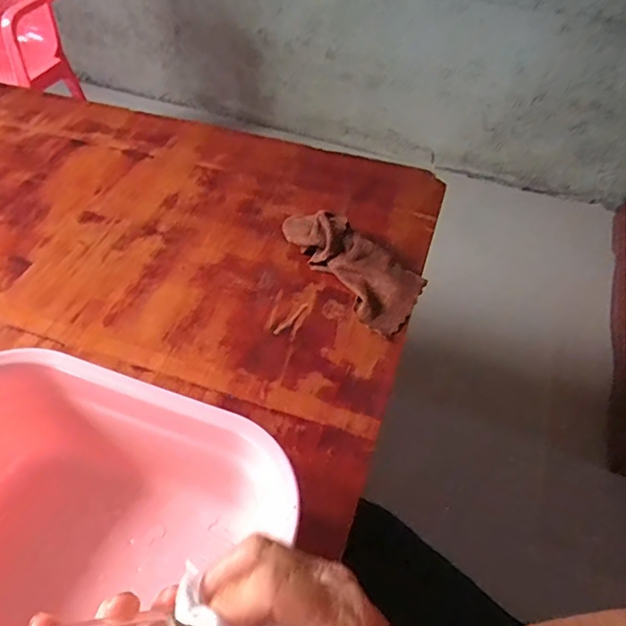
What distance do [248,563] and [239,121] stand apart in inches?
71.84

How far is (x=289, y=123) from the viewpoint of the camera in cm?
182.2

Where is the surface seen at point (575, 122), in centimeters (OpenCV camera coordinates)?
(72.0, -52.4, 147.6)

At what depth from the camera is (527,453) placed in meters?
1.15

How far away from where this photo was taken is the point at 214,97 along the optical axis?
6.023 ft

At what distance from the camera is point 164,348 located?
1.922ft

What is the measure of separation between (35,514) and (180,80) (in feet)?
5.45

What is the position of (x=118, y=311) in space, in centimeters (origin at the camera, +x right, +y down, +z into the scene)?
(-22.3, -0.2, 61.6)

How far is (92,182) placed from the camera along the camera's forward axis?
2.553ft

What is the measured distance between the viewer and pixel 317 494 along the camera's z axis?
0.49 m

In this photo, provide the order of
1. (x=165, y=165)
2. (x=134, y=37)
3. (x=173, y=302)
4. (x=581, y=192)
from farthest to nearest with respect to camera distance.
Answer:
(x=134, y=37) > (x=581, y=192) > (x=165, y=165) > (x=173, y=302)

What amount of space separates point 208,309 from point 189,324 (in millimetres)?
29

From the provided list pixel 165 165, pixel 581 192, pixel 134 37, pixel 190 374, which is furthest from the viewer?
pixel 134 37

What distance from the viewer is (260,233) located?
0.71 meters

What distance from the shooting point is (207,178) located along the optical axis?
2.584 ft

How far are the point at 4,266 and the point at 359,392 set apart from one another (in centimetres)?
45.7

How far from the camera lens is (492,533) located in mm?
1206

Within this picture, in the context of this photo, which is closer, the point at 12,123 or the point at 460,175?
the point at 12,123

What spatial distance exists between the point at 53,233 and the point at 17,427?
1.046 ft

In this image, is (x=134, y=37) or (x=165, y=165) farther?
(x=134, y=37)

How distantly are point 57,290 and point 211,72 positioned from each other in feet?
4.51

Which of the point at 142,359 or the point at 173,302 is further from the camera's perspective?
the point at 173,302

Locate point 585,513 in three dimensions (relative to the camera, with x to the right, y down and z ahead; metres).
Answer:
(0.570, 0.420, 1.126)
